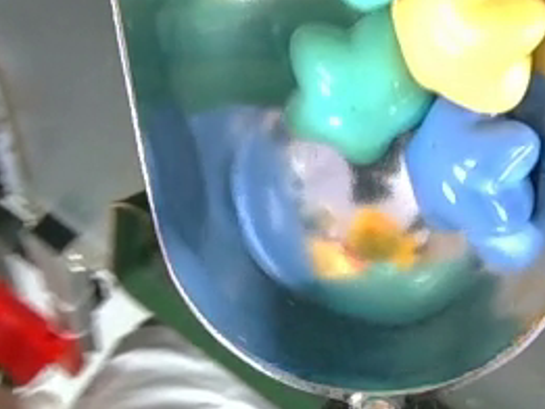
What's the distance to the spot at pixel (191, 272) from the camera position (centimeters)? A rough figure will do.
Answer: Roughly 12 cm.
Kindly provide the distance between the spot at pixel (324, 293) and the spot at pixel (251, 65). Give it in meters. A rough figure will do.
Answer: Somewhere around 0.04 m.
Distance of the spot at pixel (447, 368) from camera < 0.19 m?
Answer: Yep
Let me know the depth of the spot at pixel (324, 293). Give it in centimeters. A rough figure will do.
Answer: 13 cm from the camera.
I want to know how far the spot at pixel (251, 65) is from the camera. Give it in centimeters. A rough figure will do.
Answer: Looks like 12 cm.
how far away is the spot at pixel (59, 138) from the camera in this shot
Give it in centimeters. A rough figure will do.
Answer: Estimated at 55 cm.
